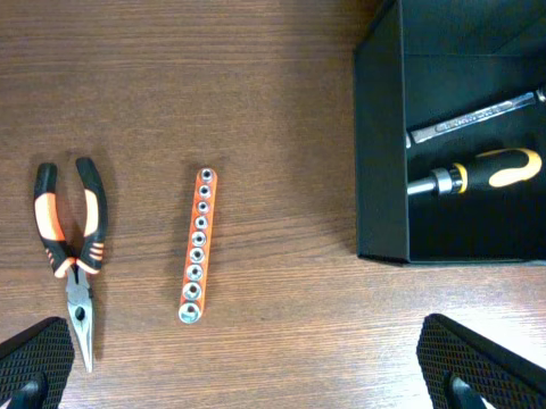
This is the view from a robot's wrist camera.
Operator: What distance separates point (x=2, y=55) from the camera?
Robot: 295 millimeters.
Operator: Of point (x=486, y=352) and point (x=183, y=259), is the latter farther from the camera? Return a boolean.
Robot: True
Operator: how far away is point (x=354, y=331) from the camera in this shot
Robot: 307 millimeters.
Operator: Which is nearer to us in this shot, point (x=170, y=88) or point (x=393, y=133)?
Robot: Point (x=393, y=133).
